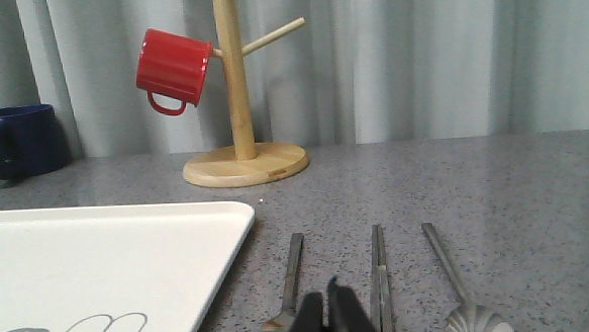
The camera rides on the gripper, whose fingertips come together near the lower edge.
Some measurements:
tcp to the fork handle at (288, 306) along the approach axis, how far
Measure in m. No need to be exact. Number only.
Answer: 0.17
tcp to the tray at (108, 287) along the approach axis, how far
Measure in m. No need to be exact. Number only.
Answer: 0.21
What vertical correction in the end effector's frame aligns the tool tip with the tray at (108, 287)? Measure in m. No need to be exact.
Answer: 0.12 down
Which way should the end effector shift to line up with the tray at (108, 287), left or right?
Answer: left
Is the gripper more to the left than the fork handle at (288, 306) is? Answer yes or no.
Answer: no
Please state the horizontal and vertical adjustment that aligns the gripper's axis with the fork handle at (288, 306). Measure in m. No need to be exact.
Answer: 0.02 to the left, then 0.11 down
